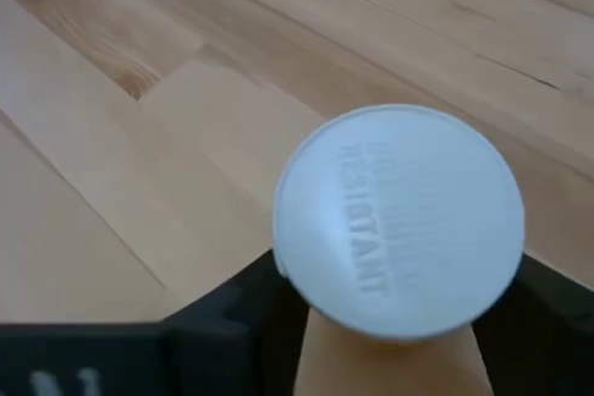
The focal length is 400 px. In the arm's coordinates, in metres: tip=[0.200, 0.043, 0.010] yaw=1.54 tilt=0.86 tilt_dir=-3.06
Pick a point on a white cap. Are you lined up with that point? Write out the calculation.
White cap: at (401, 212)
Going straight down, the gripper lands at: (384, 245)
Gap right in the picture ≈ 0.004 m
Gap up in the picture ≈ -0.007 m, ignoring height (the point only appears above the landing spot because of the viewpoint)
Picture right, in the arm's axes = (cos(yaw), sin(yaw)) = (cos(1.54), sin(1.54)) = (0.031, 1.000)
Picture up, in the arm's axes = (-sin(yaw), cos(yaw)) = (-1.000, 0.031)
Move = gap right × picture right + gap up × picture up = 0.004 × (0.031, 1.000) + (-0.007) × (-1.000, 0.031) = (0.007, 0.004) m
Target = tip + move = (0.200, 0.043) + (0.007, 0.004) = (0.207, 0.047) m
Distance to move = √(0.007² + 0.004²) = 0.008 m
Lined up (within 0.02 m)? 0.008 < 0.02, so yes
